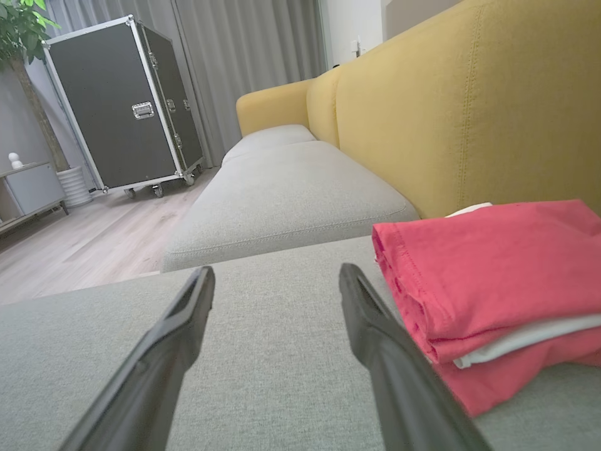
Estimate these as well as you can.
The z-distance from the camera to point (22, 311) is 39 centimetres.
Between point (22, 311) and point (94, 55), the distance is 249 centimetres.
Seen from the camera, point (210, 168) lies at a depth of 347 centimetres.
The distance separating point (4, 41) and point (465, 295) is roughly 368 centimetres.
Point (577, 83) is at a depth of 49 centimetres.
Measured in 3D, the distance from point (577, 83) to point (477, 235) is 43 centimetres.
